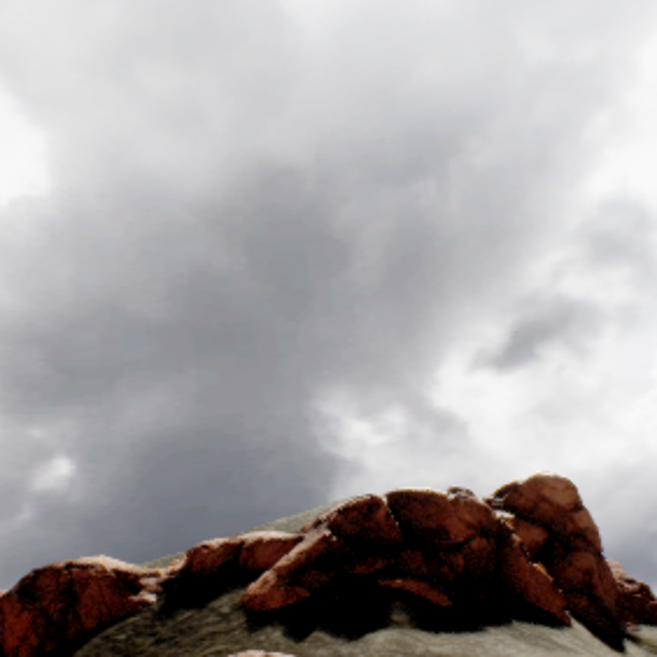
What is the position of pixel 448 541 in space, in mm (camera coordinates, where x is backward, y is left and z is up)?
(-25482, -4262, -7931)

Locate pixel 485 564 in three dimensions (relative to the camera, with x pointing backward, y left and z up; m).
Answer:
(-25.65, -5.64, -8.85)

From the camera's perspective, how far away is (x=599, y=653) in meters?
22.6

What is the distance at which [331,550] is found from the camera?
24.4 m

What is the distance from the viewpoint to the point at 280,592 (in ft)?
75.3

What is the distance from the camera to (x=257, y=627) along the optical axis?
21645 mm

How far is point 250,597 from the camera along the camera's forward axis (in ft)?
77.9

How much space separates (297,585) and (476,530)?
6.96 metres

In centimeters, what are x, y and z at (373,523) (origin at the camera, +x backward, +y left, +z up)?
(-2575, -164, -732)

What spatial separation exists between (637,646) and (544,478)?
1014 cm

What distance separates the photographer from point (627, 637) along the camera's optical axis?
1147 inches

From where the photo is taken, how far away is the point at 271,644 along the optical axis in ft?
66.6

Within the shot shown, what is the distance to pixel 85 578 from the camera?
88.8ft

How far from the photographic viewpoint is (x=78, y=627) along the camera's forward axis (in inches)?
1011
